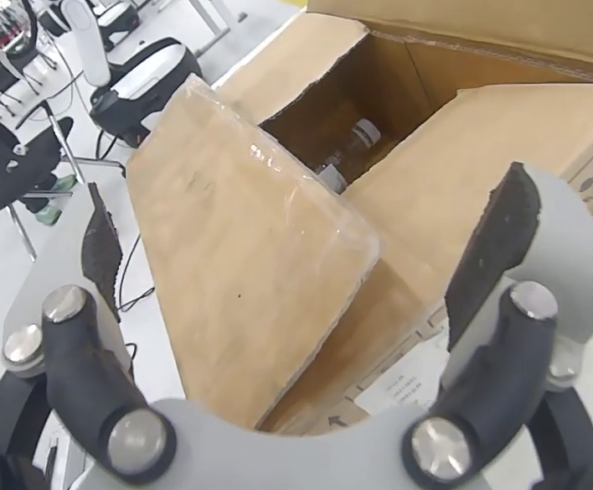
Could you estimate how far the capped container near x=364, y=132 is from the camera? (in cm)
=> From the look of it, the capped container near x=364, y=132 is 41.9 centimetres from the camera.
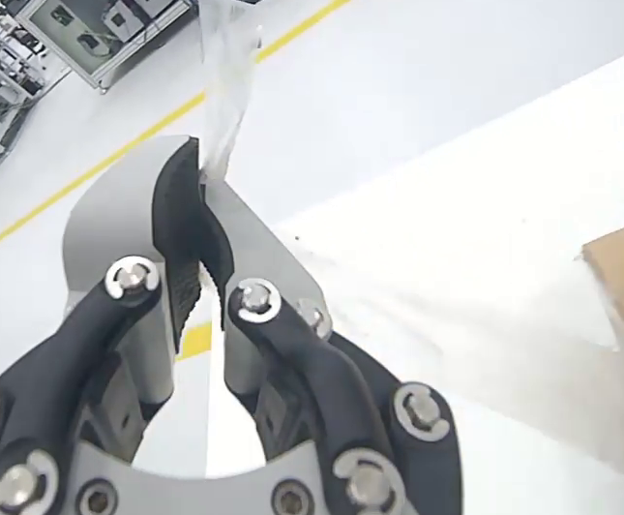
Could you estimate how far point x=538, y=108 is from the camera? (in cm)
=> From the look of it, point x=538, y=108 is 55.0 centimetres from the camera.
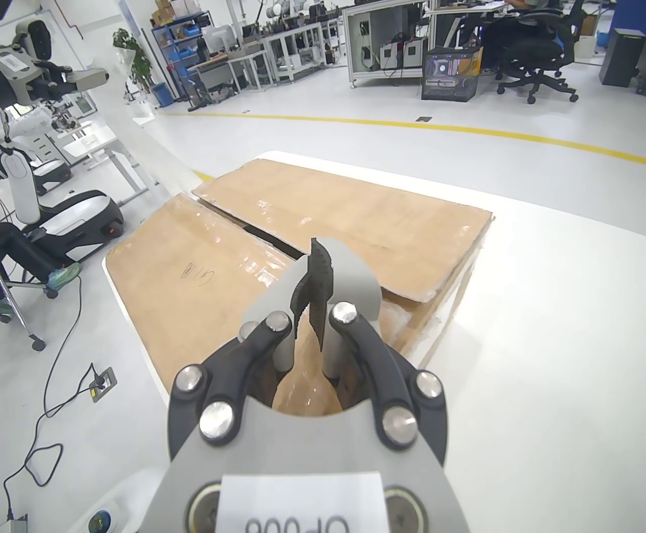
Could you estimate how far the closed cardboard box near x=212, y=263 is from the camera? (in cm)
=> From the look of it, the closed cardboard box near x=212, y=263 is 21.0 centimetres from the camera.
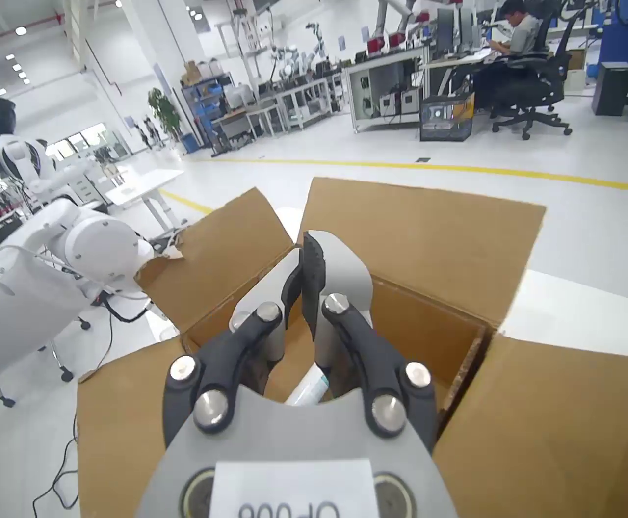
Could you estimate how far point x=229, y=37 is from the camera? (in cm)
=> From the look of it, point x=229, y=37 is 532.7 centimetres from the camera.
